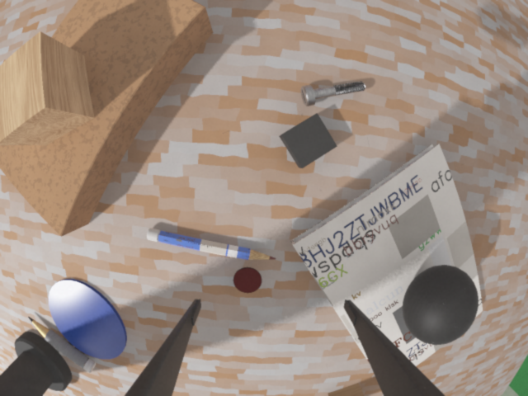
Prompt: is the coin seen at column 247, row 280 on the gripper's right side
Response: No.

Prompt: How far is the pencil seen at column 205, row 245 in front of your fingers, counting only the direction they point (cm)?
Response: 4.4 centimeters.

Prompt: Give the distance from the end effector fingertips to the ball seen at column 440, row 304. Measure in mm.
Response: 118 millimeters.

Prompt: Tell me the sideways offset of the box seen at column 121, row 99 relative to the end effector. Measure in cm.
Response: 9.3 centimeters left.

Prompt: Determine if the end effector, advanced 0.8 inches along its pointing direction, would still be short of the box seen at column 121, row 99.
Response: No.

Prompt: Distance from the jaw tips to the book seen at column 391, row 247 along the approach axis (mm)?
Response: 47 millimeters.

